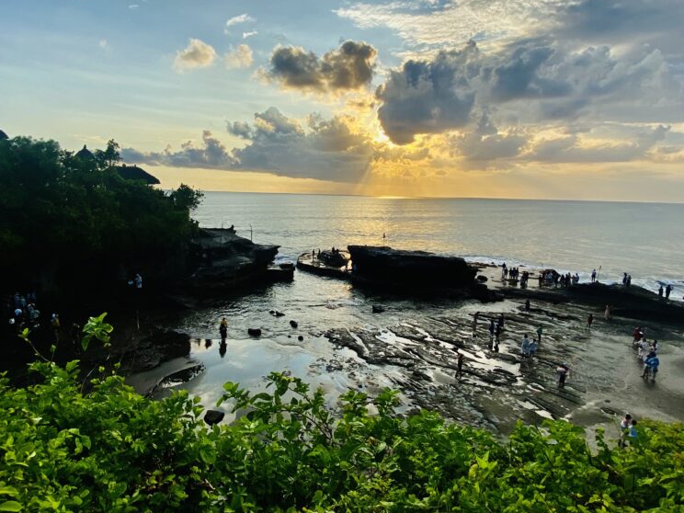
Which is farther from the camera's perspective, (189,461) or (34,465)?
(189,461)

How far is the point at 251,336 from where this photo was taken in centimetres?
2876

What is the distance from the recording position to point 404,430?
5.75m

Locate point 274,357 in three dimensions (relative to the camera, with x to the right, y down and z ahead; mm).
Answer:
(-3991, 5856, 25557)

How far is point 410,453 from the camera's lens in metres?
5.23

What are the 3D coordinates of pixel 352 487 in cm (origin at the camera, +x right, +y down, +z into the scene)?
(10, 244, 476)

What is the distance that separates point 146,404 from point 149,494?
4.01 feet

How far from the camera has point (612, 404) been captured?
73.7ft

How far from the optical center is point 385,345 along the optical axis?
29037 millimetres

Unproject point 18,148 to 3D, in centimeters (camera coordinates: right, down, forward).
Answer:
(-2184, -726, 2793)

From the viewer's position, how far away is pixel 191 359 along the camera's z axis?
951 inches

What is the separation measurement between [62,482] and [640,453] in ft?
19.6

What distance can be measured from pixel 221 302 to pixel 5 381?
3315cm

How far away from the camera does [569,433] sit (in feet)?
17.3

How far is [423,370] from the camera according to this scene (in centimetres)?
2497

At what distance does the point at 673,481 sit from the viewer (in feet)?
14.5

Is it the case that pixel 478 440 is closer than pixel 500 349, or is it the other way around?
pixel 478 440

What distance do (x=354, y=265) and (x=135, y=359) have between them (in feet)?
102

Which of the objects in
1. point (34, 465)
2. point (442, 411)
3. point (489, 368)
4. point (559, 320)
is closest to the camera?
point (34, 465)

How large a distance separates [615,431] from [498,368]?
265 inches

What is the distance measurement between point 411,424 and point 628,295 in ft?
155

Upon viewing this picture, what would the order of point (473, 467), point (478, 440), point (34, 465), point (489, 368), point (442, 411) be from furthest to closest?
point (489, 368) → point (442, 411) → point (478, 440) → point (473, 467) → point (34, 465)

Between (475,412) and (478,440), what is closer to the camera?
(478,440)
